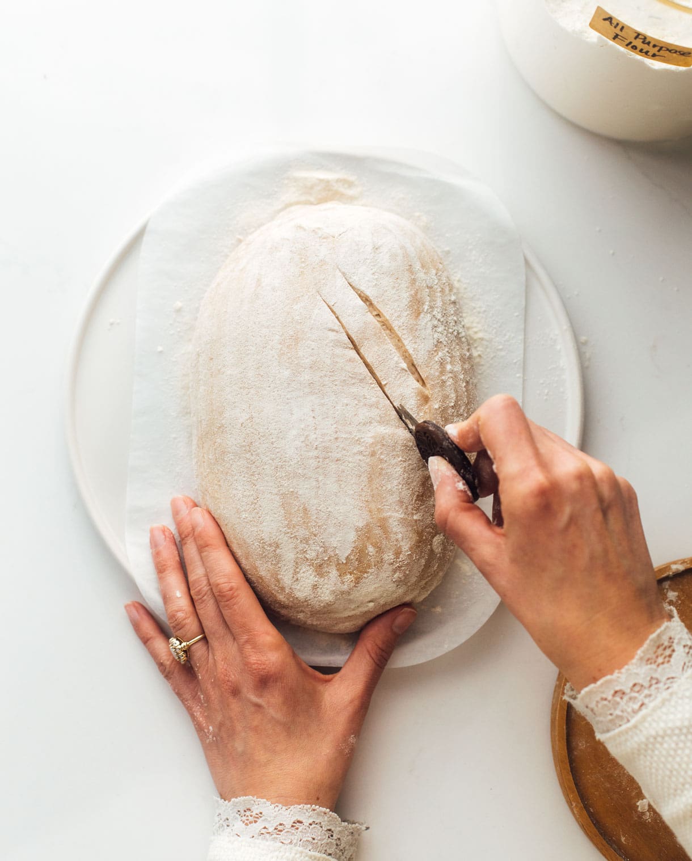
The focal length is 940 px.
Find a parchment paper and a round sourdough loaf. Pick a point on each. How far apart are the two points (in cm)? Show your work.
Parchment paper: pixel (195, 266), depth ≈ 55.4 cm
Round sourdough loaf: pixel (329, 410), depth ≈ 50.3 cm
Difference in the image plane ≈ 11.8 cm
Depth difference = 55.4 − 50.3 = 5.1 cm
Total distance = √(difference in the image plane² + depth difference²) = √(11.8² + 5.1²) = 12.9 cm
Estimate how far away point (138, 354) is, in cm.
55.2
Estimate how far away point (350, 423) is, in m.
0.50
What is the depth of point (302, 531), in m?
0.51
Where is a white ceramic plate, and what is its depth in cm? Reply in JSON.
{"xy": [118, 355], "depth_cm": 55.9}
